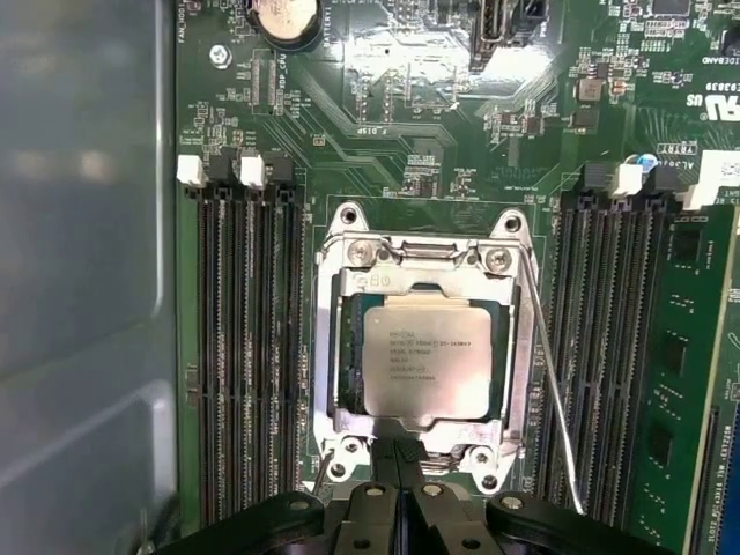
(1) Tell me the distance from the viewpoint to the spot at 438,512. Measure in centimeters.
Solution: Roughly 9.9 cm.
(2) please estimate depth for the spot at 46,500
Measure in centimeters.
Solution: Roughly 11.6 cm.
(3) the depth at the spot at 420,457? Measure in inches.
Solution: Roughly 5.2 in.
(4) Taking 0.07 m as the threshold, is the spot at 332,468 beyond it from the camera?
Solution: Yes.
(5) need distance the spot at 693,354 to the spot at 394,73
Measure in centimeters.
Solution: Roughly 12.8 cm.
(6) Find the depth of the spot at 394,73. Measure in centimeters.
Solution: Roughly 15.4 cm.
